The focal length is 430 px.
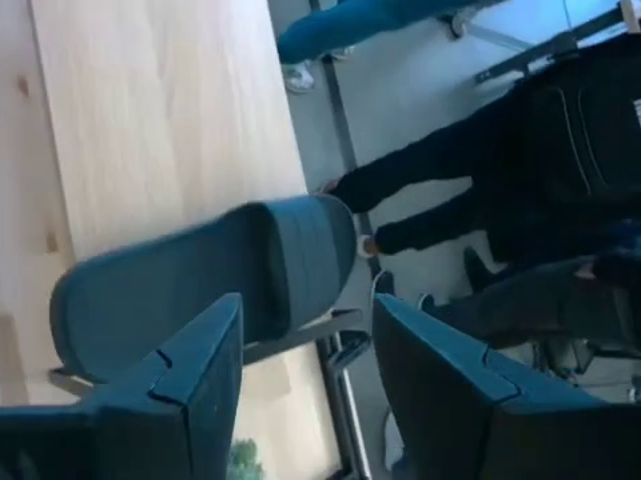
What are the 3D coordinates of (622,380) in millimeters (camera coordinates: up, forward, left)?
(-1002, 3294, -2138)

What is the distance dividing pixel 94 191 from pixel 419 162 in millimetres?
1231

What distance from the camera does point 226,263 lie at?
0.28 metres

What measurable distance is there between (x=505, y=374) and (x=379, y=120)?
221.6cm

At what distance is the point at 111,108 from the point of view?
27.6cm

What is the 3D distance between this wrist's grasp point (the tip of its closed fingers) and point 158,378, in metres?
0.05

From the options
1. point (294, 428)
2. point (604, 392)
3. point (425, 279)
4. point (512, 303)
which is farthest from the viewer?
point (604, 392)

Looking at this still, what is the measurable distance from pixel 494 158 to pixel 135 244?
1152 millimetres

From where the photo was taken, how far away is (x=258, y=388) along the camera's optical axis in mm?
486

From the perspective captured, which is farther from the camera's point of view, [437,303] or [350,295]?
[437,303]

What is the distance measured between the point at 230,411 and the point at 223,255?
8.08 inches

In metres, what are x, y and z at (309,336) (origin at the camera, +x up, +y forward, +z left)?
(-0.068, 0.307, 0.009)

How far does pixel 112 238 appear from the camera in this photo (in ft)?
0.86

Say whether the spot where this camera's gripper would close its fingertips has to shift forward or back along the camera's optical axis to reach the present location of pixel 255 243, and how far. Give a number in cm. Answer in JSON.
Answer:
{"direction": "forward", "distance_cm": 18.8}

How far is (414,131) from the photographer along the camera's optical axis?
2371mm

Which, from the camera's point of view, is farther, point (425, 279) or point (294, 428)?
point (425, 279)

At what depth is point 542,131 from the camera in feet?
3.08

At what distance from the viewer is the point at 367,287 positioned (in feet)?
6.15

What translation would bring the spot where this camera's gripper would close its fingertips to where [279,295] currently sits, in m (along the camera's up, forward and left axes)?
(-0.020, 0.184, 0.028)

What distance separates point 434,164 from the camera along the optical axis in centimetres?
135.9

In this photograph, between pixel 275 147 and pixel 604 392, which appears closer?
pixel 275 147

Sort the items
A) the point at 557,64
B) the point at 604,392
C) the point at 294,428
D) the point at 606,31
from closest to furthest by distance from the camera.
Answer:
the point at 294,428 < the point at 557,64 < the point at 606,31 < the point at 604,392

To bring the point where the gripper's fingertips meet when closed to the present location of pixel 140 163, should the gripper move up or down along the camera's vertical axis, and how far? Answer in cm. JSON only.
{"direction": "up", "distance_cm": 7.0}

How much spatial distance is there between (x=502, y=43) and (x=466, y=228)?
2.38m

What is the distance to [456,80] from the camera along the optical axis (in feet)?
9.16

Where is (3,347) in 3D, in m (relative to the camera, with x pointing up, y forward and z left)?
(-0.087, 0.324, 0.255)

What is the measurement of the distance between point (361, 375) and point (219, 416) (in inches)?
70.32
